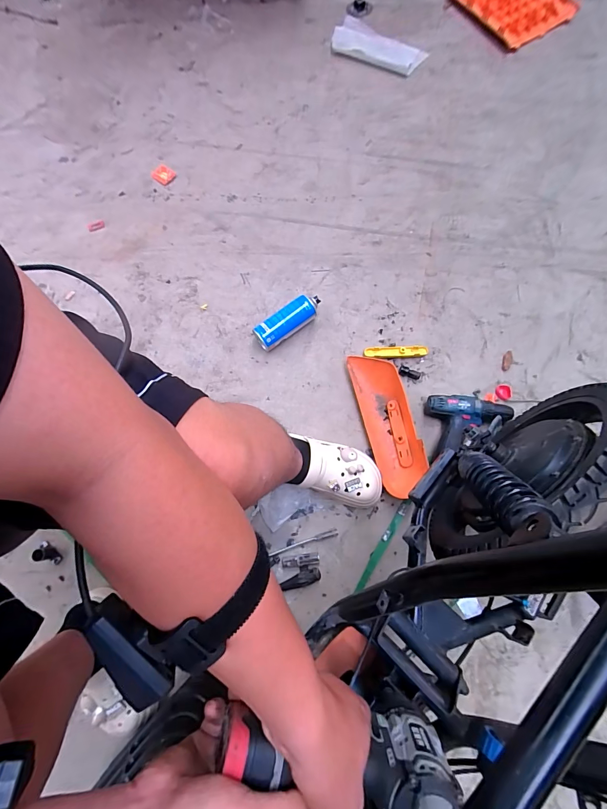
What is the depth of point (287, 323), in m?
0.799
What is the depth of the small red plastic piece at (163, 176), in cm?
98.2
